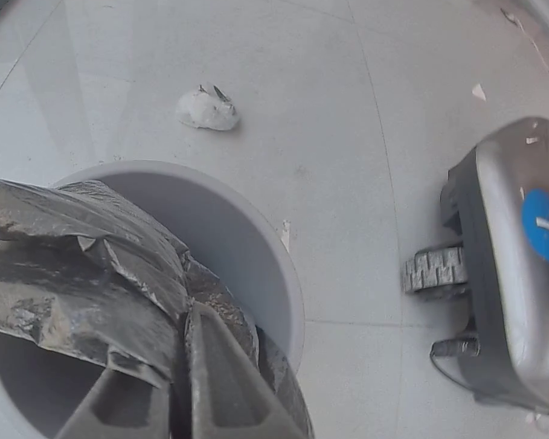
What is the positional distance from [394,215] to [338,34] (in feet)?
1.672

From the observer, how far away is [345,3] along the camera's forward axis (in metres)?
0.869

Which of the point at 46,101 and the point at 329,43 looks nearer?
the point at 46,101

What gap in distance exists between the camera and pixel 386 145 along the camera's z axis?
2.241 ft

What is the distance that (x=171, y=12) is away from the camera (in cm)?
59.1

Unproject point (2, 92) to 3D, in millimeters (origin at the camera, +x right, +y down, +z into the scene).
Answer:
(-472, -211, 379)

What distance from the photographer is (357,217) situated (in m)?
0.586

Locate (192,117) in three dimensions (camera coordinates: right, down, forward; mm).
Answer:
(-131, -169, 492)

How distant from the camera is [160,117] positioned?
49.5cm

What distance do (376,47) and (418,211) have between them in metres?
0.487

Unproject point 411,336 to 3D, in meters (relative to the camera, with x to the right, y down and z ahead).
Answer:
(0.242, 0.204, 0.554)

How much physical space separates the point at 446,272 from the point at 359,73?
51.1cm

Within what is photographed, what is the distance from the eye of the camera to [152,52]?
0.534 metres

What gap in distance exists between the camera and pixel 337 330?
0.503 meters

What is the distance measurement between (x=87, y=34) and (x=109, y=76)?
0.452 ft

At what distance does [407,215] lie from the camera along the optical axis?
63.8 cm

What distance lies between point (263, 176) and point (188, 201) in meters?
0.312

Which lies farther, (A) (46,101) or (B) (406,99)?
(B) (406,99)

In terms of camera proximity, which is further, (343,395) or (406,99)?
(406,99)

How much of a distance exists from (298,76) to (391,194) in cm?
31.3

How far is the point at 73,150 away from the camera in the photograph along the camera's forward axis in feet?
1.355
